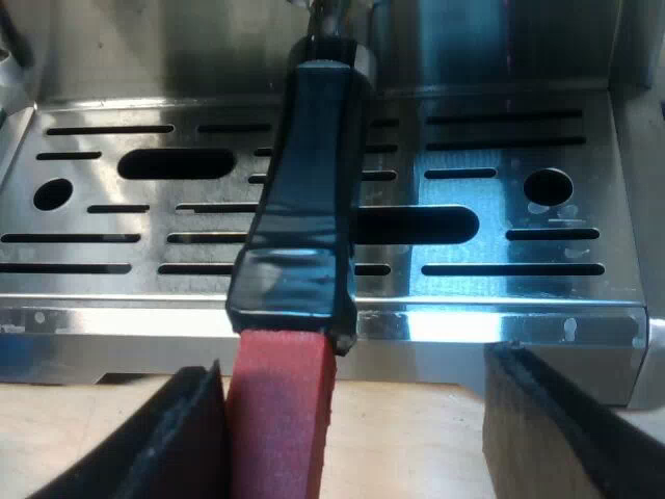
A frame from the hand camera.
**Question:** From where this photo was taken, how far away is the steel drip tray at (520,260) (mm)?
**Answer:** 244

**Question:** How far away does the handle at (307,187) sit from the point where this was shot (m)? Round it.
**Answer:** 0.14

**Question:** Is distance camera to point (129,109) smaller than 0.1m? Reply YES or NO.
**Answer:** NO

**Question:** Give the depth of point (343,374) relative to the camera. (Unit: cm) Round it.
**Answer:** 27

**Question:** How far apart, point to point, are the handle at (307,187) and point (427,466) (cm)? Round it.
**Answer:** 16

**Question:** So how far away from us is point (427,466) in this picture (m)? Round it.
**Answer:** 0.26

